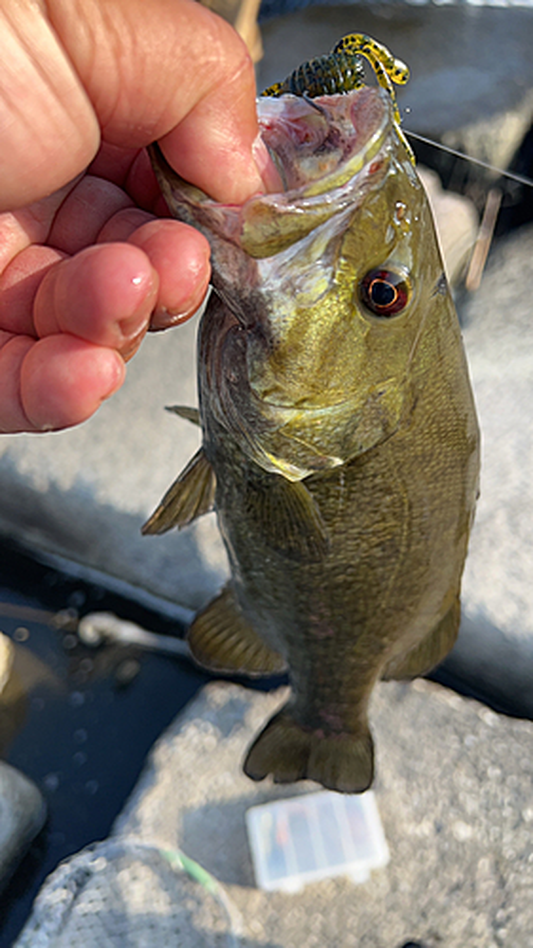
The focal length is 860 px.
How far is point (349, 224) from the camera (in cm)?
26.9
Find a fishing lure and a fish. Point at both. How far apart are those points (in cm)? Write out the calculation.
Fishing lure: at (348, 74), depth ≈ 28.3 cm
Fish: at (327, 433), depth ≈ 30.6 cm
Offset in the image plane ≈ 11.6 cm
Depth offset = 30.6 - 28.3 = 2.3 cm
Distance = √(offset in the image plane² + depth offset²) = √(11.6² + 2.3²) = 11.8 cm
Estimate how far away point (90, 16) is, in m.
0.24
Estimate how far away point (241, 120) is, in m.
0.26
